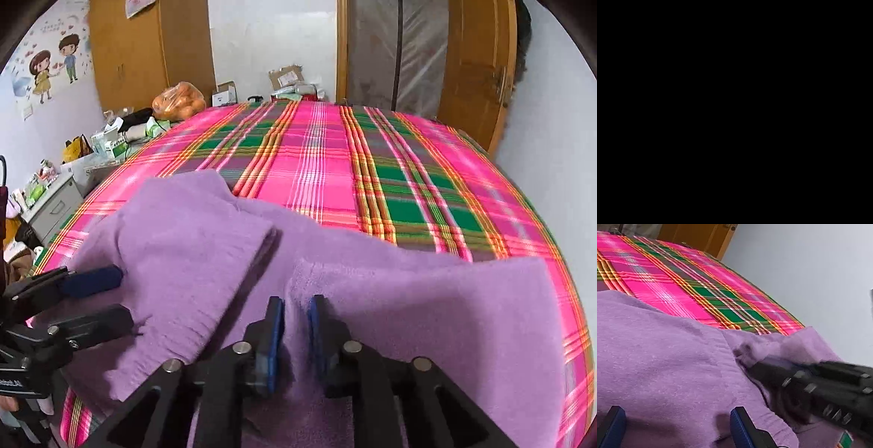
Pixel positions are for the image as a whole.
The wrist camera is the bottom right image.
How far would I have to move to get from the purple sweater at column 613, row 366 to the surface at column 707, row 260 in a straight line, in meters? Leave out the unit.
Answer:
0.592
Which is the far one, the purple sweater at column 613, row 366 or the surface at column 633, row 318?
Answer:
surface at column 633, row 318
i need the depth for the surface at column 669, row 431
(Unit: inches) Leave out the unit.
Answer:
4.3
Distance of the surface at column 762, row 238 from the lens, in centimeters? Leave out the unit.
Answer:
127.3
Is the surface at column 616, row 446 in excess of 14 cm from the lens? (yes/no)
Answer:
no
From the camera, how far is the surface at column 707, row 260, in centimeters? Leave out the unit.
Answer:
64.7
